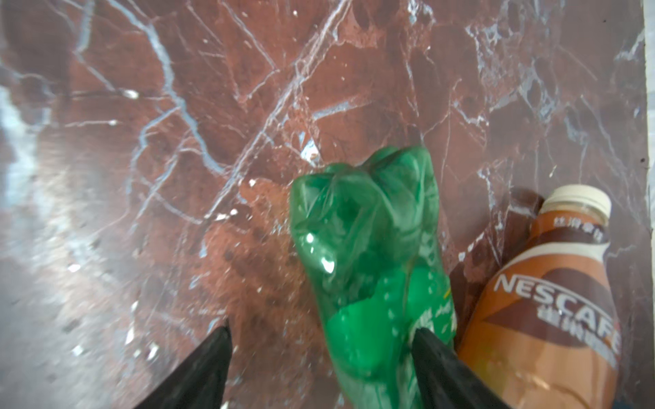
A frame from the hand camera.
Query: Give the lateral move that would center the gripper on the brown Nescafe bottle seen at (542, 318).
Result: 11 centimeters right
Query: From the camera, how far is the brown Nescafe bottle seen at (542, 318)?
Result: 11 centimeters
